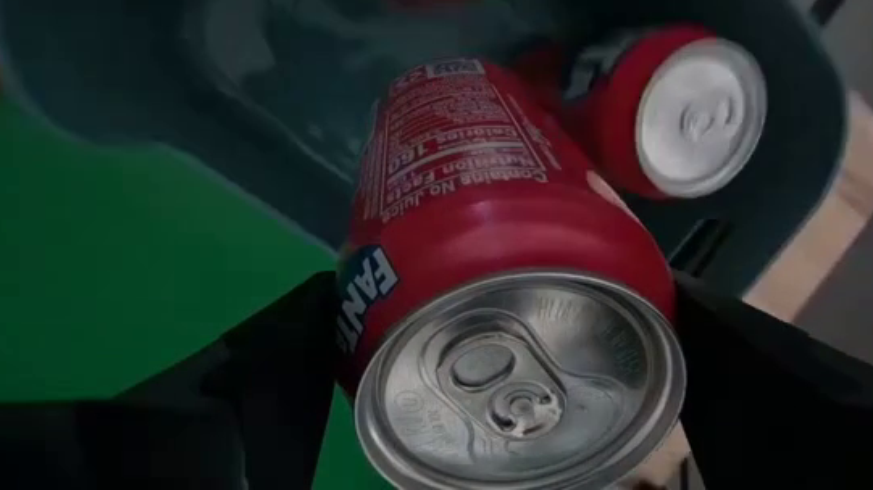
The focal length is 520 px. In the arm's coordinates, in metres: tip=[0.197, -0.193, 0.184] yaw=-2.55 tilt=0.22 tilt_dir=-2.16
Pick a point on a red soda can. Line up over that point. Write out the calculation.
Red soda can: at (481, 216)
Spot straight below the gripper: (489, 291)
Offset right in the image ≈ -0.009 m
Offset up in the image ≈ 0.024 m
Image right, in the arm's axes = (cos(yaw), sin(yaw)) = (cos(-2.55), sin(-2.55)) = (-0.830, -0.558)
Image up, in the arm's axes = (-sin(yaw), cos(yaw)) = (0.558, -0.830)
Move = offset right * image right + offset up * image up = -0.009 * (-0.830, -0.558) + 0.024 * (0.558, -0.830) = (0.021, -0.015) m
Goal = tip + move = (0.197, -0.193) + (0.021, -0.015) = (0.218, -0.208) m
Length of the move = sqrt(0.021^2 + (-0.015)^2) = 0.026 m
Lined up before moving (within 0.02 m)? 0.026 >= 0.02, so no
